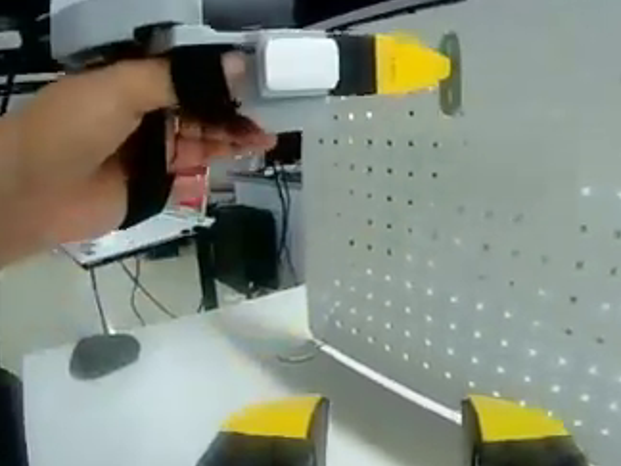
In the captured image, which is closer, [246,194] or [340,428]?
[340,428]

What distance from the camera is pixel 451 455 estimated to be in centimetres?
29.8

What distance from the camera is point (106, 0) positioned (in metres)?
0.124

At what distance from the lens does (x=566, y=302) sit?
243mm

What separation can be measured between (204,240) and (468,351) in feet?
2.118

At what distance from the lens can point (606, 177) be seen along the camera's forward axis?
20.7cm

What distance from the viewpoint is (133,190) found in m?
0.181

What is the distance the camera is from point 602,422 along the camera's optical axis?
223 millimetres

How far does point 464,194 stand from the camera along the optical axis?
0.987 ft

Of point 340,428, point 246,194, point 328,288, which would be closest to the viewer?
point 340,428

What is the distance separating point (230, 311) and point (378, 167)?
1.208 feet

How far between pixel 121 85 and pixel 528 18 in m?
0.261

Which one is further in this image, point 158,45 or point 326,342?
point 326,342

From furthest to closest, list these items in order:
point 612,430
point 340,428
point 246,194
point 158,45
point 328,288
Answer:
point 246,194
point 328,288
point 340,428
point 612,430
point 158,45

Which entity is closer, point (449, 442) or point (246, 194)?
point (449, 442)

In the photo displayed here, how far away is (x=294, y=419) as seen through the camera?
0.108 metres

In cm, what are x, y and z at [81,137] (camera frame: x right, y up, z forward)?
(-8.6, 3.3, 13.0)

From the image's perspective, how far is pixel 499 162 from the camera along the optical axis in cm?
27.1

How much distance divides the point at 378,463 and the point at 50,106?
1.097ft

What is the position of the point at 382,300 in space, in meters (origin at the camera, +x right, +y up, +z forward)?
(0.071, -0.068, 0.398)

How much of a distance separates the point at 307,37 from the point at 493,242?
0.717ft

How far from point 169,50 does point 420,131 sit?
244mm

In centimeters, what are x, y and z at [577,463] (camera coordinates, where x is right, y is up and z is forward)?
(4.9, -4.7, 5.7)
